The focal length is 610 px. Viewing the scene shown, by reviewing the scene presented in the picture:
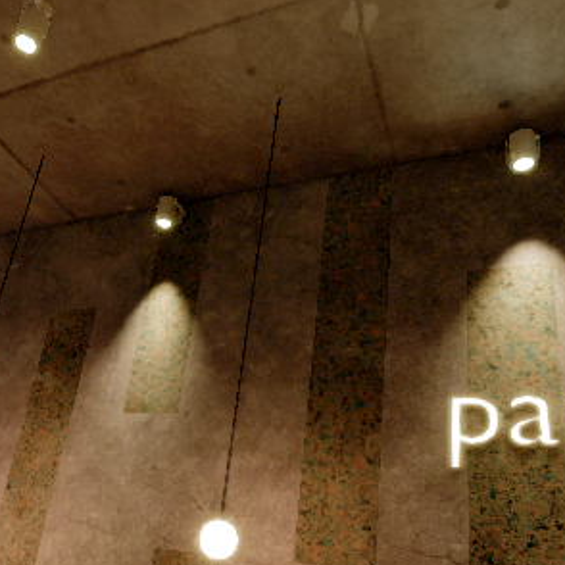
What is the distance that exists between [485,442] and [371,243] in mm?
1686

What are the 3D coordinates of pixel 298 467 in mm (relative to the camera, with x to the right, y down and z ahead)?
(98, 1239, 3975)

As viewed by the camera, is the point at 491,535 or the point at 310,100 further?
the point at 310,100

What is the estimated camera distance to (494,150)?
4.84m

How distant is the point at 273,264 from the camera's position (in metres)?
4.93

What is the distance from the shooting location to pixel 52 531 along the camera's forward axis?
4.25m

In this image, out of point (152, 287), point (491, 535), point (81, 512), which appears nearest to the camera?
point (491, 535)

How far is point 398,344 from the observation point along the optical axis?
4.24m

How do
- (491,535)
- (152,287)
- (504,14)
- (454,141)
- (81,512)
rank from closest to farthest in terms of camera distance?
(491,535)
(504,14)
(81,512)
(454,141)
(152,287)

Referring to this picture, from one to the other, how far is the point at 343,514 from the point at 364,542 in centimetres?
21

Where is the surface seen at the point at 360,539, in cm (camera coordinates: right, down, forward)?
(46, 156, 362)

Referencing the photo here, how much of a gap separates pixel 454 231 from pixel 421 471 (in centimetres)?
173

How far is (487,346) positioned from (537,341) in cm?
28

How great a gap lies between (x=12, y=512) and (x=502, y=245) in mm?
4110

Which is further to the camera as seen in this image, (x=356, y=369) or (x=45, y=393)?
(x=45, y=393)

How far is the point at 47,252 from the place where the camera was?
5.91 m

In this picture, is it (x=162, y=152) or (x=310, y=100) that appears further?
(x=162, y=152)

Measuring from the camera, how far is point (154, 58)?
14.2ft

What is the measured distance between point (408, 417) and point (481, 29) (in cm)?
233

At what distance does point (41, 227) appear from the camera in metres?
6.11

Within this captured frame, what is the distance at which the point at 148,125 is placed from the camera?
15.9ft

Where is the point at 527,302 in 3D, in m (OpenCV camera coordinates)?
(1.50, 0.17, 4.14)

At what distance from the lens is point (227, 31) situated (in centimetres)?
414
